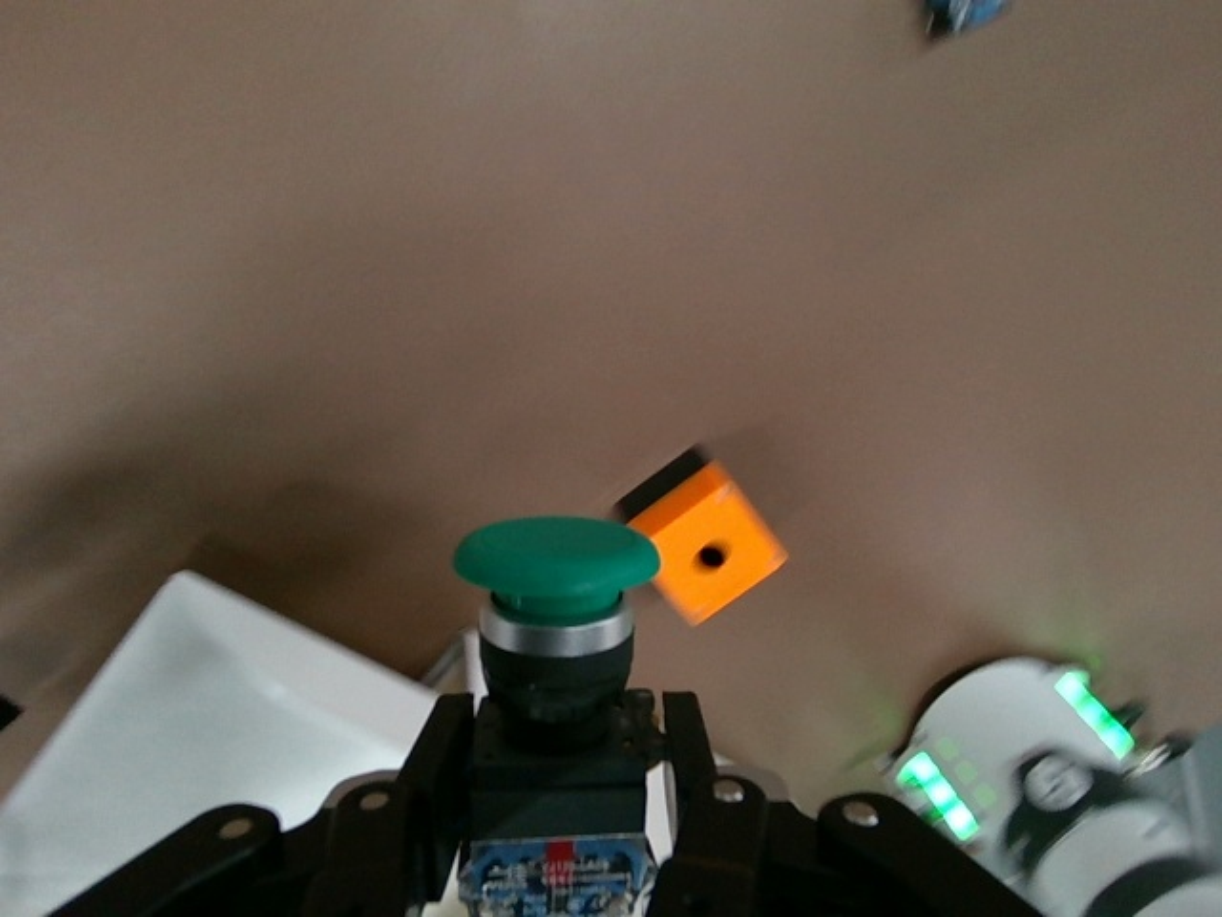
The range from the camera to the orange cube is 47 centimeters.
